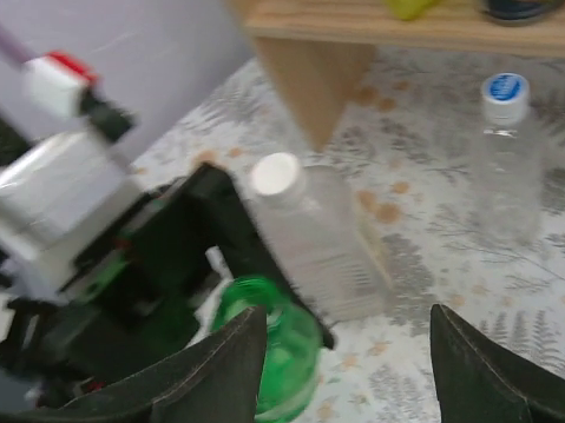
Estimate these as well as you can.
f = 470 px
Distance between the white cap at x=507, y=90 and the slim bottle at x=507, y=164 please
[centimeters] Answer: Best guess: 6.2 cm.
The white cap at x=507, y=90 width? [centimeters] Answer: About 3.2 cm.
